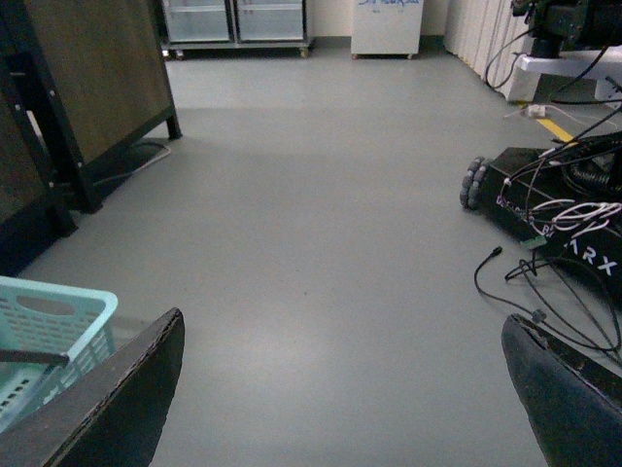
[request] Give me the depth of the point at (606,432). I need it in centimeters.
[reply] Somewhere near 6.9 cm.
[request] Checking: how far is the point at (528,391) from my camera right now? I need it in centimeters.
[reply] That's 8.9 cm.
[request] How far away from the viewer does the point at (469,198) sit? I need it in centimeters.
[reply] It's roughly 110.7 cm from the lens.
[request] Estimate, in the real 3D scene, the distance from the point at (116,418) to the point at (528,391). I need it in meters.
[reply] Looks like 0.088 m.
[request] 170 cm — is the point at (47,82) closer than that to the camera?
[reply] Yes
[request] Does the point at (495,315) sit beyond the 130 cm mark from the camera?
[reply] No
